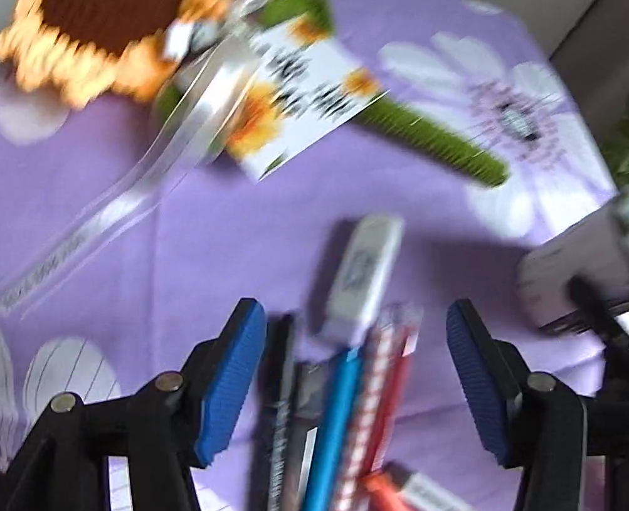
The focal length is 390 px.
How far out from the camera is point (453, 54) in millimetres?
317

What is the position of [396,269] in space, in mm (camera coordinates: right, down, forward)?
(48, 8, 224)

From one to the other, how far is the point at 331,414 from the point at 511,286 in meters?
0.145

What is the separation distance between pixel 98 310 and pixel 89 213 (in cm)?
5.9

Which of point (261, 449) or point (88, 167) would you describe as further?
point (88, 167)

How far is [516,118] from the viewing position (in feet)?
0.985

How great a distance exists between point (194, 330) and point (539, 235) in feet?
0.803

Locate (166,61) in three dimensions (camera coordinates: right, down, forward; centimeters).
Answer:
(-9.9, -12.1, 21.3)

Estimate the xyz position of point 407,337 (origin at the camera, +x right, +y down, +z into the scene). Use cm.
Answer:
(5.1, 4.6, 20.6)

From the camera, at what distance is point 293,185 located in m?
0.233

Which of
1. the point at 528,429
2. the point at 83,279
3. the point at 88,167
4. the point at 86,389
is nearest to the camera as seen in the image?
the point at 528,429

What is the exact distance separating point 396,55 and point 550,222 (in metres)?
0.195

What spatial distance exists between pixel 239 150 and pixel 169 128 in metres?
0.041

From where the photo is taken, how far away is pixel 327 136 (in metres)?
0.251

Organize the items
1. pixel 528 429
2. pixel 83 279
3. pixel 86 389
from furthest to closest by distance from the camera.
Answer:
pixel 83 279, pixel 86 389, pixel 528 429

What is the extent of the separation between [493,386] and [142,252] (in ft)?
0.610

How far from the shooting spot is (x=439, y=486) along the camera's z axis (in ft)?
0.589

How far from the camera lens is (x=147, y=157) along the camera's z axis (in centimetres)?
20.5

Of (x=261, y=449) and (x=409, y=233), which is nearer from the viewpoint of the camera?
(x=261, y=449)

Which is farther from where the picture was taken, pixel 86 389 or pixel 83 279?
pixel 83 279

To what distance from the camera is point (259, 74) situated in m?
0.221

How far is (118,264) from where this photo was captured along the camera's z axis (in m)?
0.195

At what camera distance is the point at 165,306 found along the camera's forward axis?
0.193m
